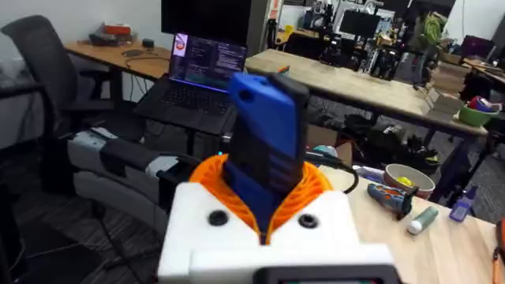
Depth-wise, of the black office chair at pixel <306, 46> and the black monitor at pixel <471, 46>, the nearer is the black office chair.
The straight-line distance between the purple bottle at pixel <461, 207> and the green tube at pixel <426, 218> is 128mm.
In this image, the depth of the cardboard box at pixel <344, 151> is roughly 1133mm.
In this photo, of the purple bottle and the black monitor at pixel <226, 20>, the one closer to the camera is the purple bottle.
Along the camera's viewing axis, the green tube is 725mm out.
